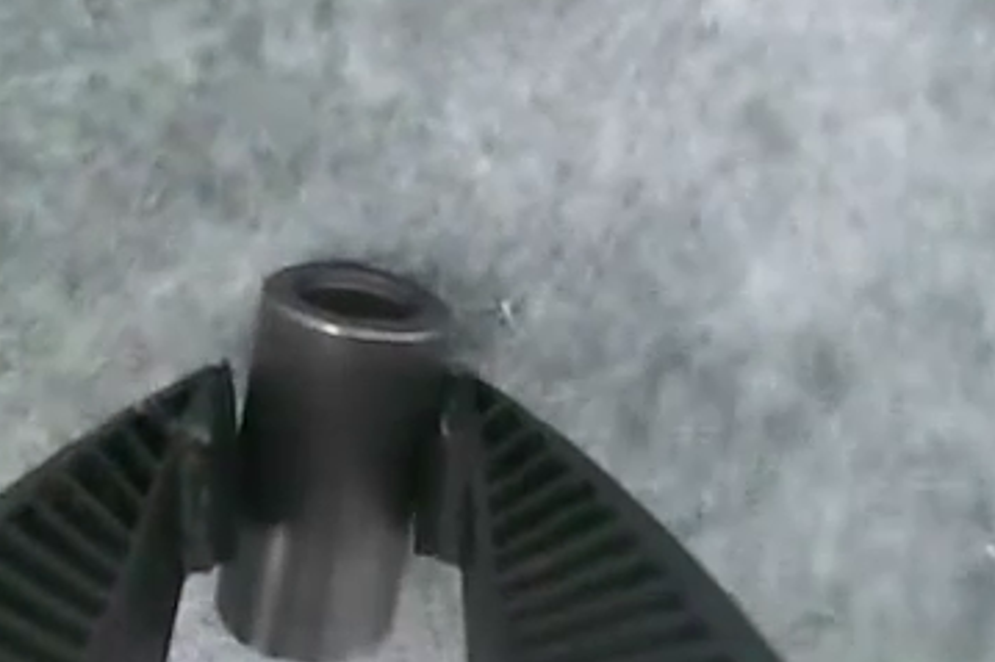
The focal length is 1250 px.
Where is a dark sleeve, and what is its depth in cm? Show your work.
Pixel: (336, 394)
Endpoints: (302, 659), (368, 263)
Size in pixels = √((368 − 302)² + (659 − 263)²) = 401 px
Real size ≈ 3.7 cm
Distance = focal length × real size / size in pixels = 1250 × 3.7 / 401 = 11.5 cm
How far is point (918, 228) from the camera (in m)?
0.12
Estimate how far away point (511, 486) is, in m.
0.10
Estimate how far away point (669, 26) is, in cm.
11.8
